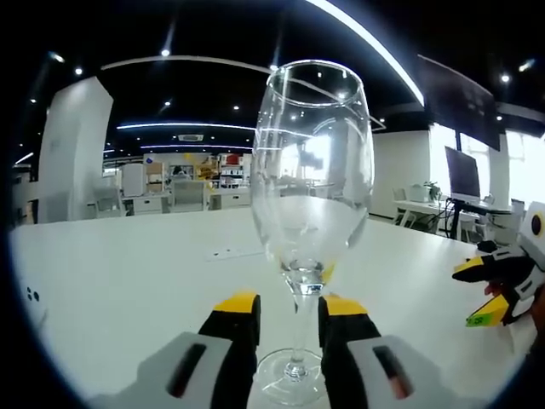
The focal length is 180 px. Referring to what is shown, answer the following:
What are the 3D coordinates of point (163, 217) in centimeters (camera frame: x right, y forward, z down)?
(-57.8, 71.2, 3.5)

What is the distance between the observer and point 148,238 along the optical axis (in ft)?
1.424

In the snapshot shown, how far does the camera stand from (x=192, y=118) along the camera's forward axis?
3.896 m

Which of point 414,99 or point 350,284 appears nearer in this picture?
point 350,284

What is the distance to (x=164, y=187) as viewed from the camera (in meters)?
2.633

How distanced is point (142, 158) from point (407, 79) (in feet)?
23.106

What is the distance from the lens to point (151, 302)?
18.0cm

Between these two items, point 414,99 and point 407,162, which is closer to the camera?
point 414,99

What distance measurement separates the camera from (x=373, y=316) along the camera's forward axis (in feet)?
0.618

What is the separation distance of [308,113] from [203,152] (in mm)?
6108

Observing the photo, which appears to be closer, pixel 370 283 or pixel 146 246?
pixel 370 283

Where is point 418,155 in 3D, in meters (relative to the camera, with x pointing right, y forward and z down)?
(3.564, 3.663, -1.468)

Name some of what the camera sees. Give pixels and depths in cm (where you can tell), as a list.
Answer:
- flat white power strip [232, 252]: 39.8 cm
- clear stemmed glass [308, 196]
- monitor [462, 170]
- white table [119, 281]

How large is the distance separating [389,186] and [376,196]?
0.555m

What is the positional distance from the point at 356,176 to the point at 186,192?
86.82 inches

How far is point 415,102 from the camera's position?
8.301ft

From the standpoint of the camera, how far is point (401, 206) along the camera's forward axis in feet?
6.148

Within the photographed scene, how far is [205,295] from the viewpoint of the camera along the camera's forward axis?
23.1cm
